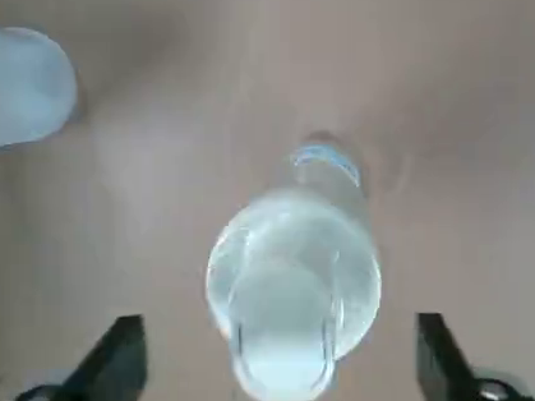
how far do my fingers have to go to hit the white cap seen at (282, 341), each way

0.0 inches left, then 0.2 inches down, then 0.1 inches back

